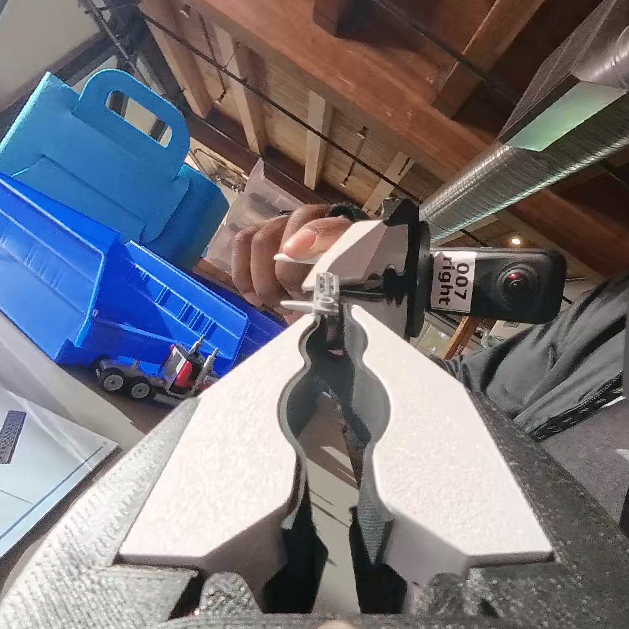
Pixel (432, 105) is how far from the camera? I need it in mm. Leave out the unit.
4026

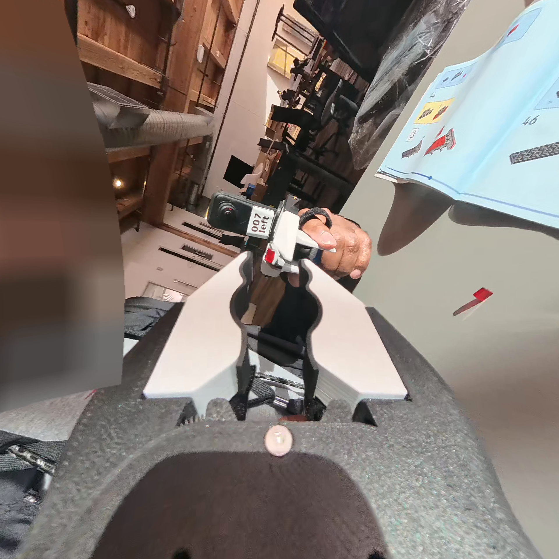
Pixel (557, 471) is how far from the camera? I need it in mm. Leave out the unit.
109

